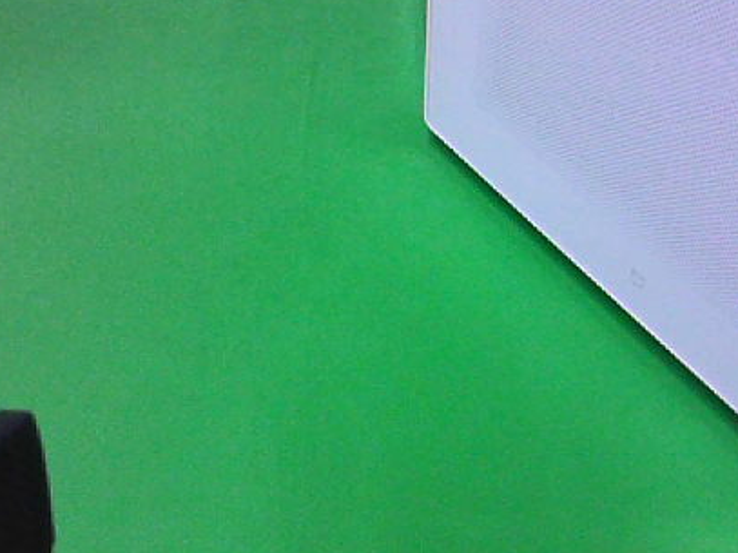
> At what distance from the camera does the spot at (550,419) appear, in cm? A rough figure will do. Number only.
40
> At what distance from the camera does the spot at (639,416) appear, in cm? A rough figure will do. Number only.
39
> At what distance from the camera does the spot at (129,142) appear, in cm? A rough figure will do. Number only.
54
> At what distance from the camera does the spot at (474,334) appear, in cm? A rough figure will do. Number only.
43
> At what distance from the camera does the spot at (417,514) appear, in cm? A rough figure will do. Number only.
37
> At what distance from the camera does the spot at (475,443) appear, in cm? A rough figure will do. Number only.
39
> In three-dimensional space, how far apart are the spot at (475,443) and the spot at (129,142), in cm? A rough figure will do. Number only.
29
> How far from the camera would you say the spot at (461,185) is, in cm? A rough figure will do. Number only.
50
